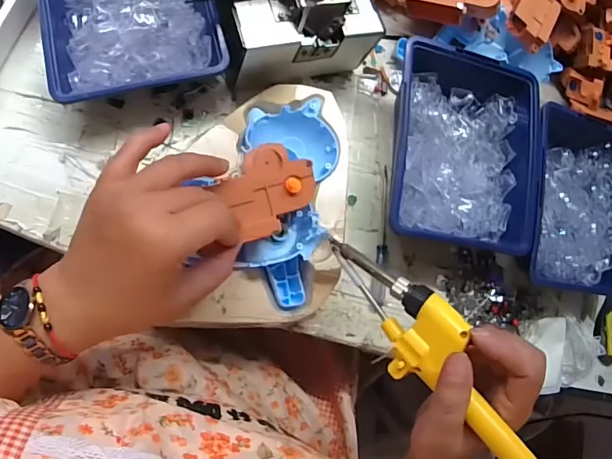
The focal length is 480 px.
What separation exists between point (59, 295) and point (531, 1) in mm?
488

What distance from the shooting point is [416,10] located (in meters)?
0.43

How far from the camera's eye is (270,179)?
1.070 feet

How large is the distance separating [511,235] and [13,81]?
0.47 metres

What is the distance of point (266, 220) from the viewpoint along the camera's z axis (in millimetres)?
325

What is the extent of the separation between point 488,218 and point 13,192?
41.3 cm

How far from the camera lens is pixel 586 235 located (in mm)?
424

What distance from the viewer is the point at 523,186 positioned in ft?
1.34

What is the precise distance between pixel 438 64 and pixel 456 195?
0.376ft

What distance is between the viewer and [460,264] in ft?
1.44

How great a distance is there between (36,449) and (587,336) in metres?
0.50

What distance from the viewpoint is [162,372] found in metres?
0.34

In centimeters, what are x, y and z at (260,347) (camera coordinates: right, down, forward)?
(-4.0, 11.4, 45.7)

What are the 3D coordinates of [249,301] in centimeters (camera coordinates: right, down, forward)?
(-4.0, 5.2, 34.7)

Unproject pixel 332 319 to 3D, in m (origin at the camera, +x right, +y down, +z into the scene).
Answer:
(0.025, 0.075, 0.400)

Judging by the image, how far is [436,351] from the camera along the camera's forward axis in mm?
263

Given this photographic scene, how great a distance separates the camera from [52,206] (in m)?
0.35
